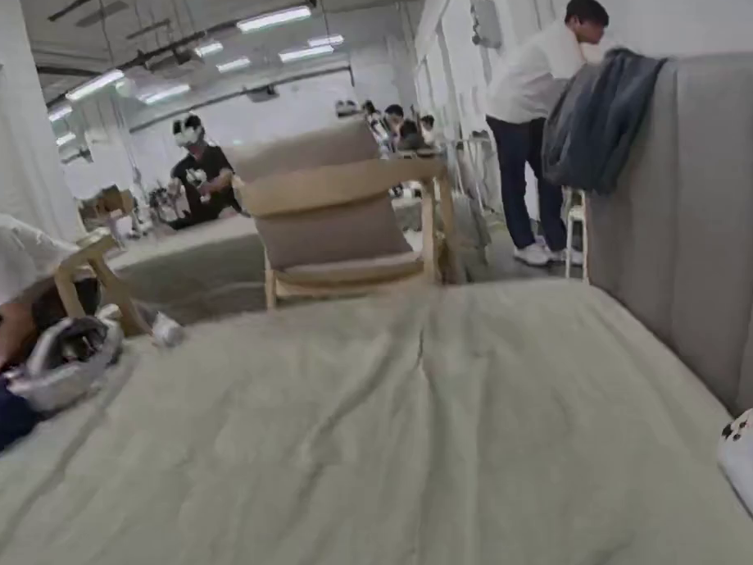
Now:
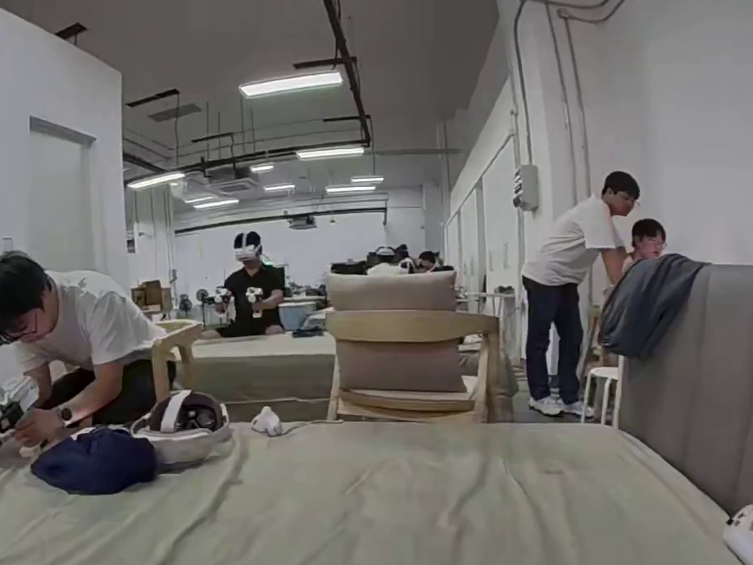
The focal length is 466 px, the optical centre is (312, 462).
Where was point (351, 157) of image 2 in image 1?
[299, 21]
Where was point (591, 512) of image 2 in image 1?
[519, 415]
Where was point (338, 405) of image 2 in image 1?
[276, 287]
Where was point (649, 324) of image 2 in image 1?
[604, 146]
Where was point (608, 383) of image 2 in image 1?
[589, 225]
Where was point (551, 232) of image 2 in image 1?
[512, 64]
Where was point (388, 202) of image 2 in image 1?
[352, 60]
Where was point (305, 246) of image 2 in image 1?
[267, 118]
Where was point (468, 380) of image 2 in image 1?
[412, 238]
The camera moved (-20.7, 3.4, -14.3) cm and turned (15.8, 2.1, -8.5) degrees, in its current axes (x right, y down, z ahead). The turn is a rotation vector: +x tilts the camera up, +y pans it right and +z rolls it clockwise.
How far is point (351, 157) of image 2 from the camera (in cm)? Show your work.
In image 1: (299, 21)
Lens distortion: too large to triangulate
Depth by eye ≈ 683.3 cm
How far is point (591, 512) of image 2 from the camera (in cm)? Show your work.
In image 1: (519, 415)
Lens distortion: too large to triangulate
Depth by eye ≈ 59.0 cm
